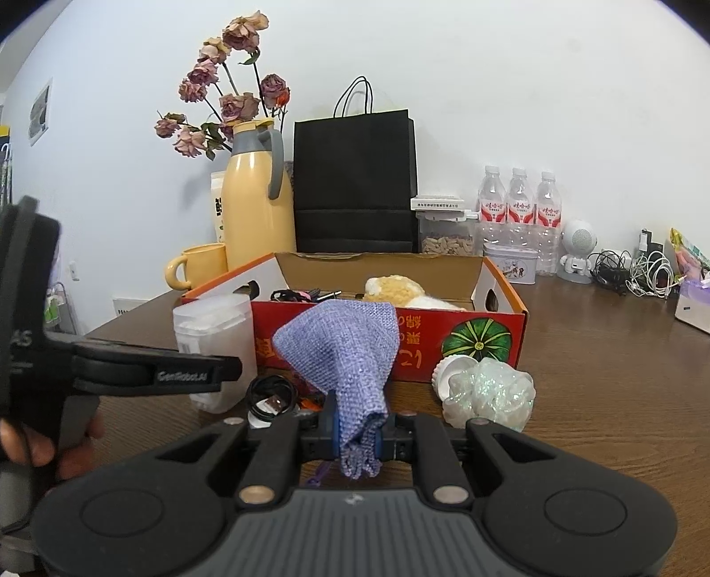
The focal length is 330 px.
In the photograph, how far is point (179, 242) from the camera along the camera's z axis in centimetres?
92.8

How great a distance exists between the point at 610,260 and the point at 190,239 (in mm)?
1134

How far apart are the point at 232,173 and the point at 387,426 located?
0.576 metres

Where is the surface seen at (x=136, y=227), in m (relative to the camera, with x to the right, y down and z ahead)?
(-0.793, -0.333, 0.963)

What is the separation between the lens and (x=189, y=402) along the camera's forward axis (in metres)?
0.261

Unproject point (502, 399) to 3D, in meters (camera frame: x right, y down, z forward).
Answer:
(0.090, 0.049, 0.187)

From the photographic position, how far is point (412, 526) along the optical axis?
0.047 metres

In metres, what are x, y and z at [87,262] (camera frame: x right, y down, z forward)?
(-1.236, -0.262, 1.126)

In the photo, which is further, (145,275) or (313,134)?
(145,275)

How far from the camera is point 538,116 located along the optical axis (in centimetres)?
54.3

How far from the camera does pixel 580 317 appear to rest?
1.363 ft

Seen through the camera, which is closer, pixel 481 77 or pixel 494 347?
pixel 494 347

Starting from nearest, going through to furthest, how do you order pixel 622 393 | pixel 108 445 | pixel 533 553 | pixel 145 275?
pixel 533 553
pixel 108 445
pixel 622 393
pixel 145 275

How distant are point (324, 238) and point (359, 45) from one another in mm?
496

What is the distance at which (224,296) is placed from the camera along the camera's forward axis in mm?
268

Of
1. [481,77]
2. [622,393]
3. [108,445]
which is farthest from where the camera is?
[481,77]

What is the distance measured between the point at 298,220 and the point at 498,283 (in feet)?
1.553

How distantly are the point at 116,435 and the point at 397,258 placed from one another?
0.415 metres

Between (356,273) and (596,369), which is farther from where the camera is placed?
(356,273)

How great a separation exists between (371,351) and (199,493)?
10.1 cm

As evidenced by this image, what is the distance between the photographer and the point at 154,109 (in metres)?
0.775

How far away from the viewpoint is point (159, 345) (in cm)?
37.4

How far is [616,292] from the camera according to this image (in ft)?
1.727
